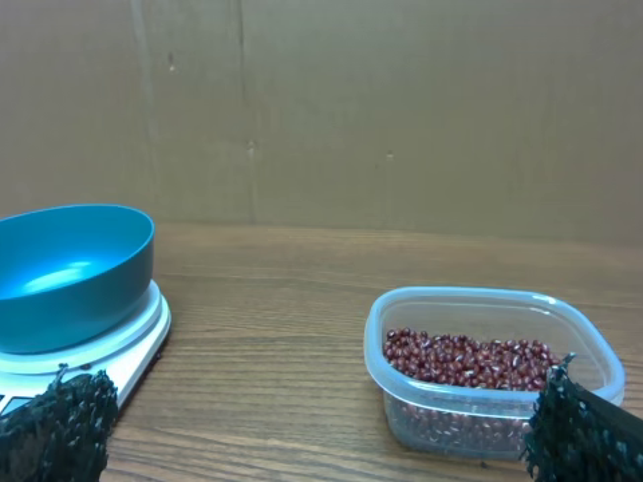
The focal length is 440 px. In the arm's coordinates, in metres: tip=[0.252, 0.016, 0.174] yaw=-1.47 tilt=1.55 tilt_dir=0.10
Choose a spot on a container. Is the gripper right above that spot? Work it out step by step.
Container: at (453, 421)
Where the gripper would land: below the image
Error right in the image ≈ 0.076 m
Error up in the image ≈ 0.118 m
Image right, in the arm's axes = (cos(yaw), sin(yaw)) = (cos(-1.47), sin(-1.47)) = (0.101, -0.995)
Image up, in the arm's axes = (-sin(yaw), cos(yaw)) = (0.995, 0.101)
Move = error right · image right + error up · image up = 0.076 · (0.101, -0.995) + 0.118 · (0.995, 0.101) = (0.125, -0.064) m
Target = tip + move = (0.252, 0.016) + (0.125, -0.064) = (0.377, -0.048) m
Distance to move = √(0.125² + (-0.064)²) = 0.140 m
Lined up (within 0.02 m)? 0.140 ≥ 0.02, so no
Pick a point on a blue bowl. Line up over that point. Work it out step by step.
Blue bowl: at (32, 308)
Where the gripper would land: below the image
Error right in the image ≈ -0.199 m
Error up in the image ≈ 0.169 m
Image right, in the arm's axes = (cos(yaw), sin(yaw)) = (cos(-1.47), sin(-1.47)) = (0.101, -0.995)
Image up, in the arm's axes = (-sin(yaw), cos(yaw)) = (0.995, 0.101)
Move = error right · image right + error up · image up = -0.199 · (0.101, -0.995) + 0.169 · (0.995, 0.101) = (0.148, 0.215) m
Target = tip + move = (0.252, 0.016) + (0.148, 0.215) = (0.400, 0.231) m
Distance to move = √(0.148² + 0.215²) = 0.261 m
Lined up before moving (within 0.02 m)? 0.261 ≥ 0.02, so no
